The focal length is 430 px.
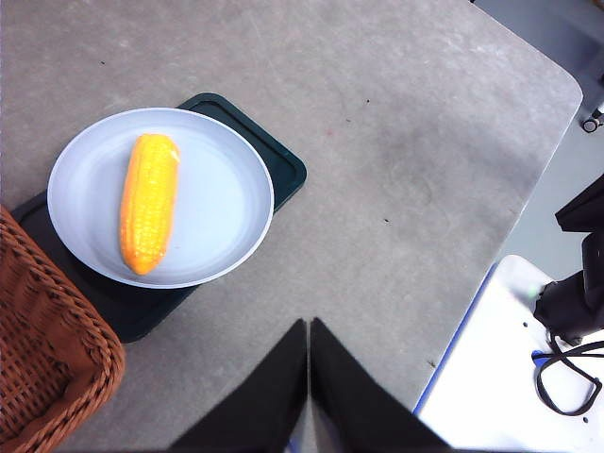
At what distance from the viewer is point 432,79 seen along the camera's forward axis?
65.7cm

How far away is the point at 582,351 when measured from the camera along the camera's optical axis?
1.526ft

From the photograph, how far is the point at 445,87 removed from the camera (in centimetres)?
65.6

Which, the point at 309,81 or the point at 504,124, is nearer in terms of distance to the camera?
the point at 309,81

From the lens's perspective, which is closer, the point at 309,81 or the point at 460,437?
the point at 460,437

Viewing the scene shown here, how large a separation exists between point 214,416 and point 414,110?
59.5cm

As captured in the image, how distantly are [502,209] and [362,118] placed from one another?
0.718ft

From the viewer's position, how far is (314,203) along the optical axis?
48.9cm

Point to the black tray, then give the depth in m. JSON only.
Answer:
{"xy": [275, 156], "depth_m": 0.499}

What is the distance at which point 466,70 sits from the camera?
27.29 inches

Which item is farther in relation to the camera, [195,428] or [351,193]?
[351,193]

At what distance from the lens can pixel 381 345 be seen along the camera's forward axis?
1.397ft

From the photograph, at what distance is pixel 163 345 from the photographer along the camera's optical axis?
1.218 feet

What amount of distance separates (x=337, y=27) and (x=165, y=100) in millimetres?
304

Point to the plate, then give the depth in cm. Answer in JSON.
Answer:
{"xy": [231, 202], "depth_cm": 45.2}

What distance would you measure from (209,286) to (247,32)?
14.85 inches

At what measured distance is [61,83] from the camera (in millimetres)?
475

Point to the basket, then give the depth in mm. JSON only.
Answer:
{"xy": [47, 362], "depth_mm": 330}

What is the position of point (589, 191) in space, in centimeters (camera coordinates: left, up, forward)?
(-26.7, 3.4, 41.1)

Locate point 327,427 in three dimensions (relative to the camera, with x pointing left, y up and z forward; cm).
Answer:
(-0.4, -4.2, 9.1)
